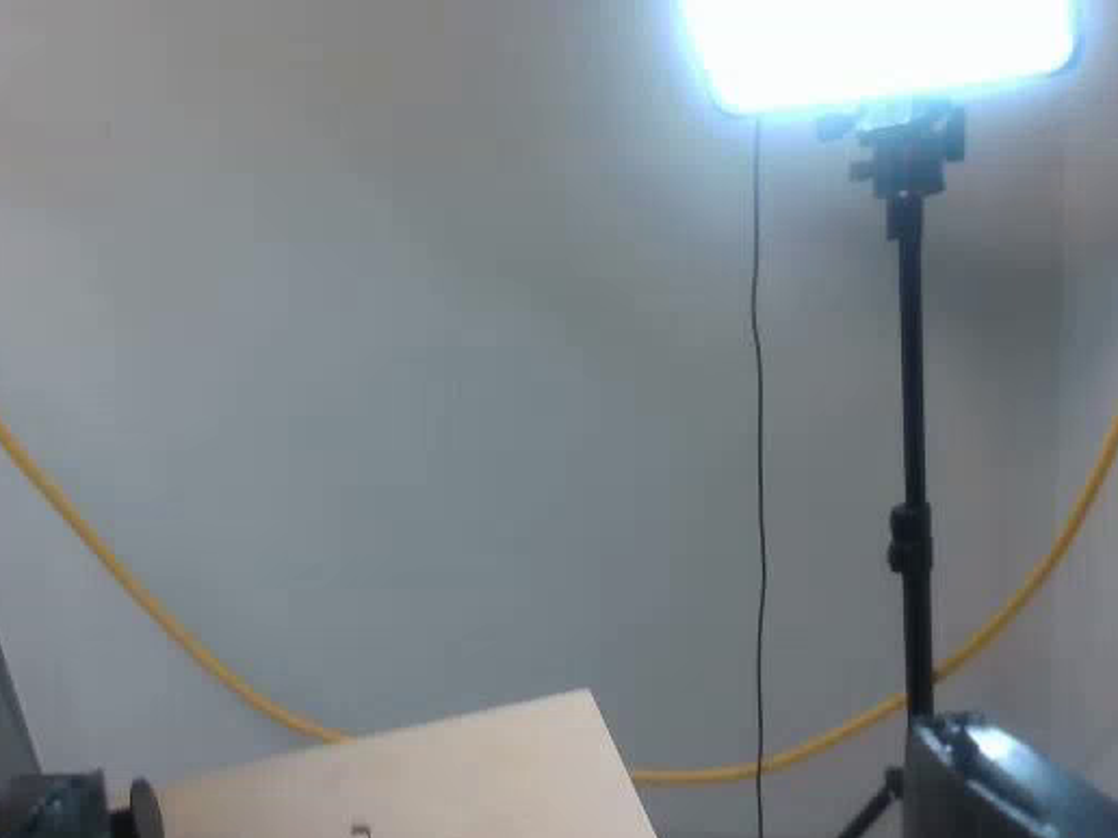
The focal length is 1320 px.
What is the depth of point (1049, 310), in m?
1.374
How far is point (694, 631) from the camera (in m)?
1.423
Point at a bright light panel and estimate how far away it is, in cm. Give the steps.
Pixel: (876, 48)
Edges: (694, 58), (1069, 58)
Size in the image = 1069 - 694 = 375 px
Actual size ≈ 24.3 cm
Depth = focal length × actual size / size in the image = 1320 × 24.3 / 375 = 85.5 cm
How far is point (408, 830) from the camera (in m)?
0.746
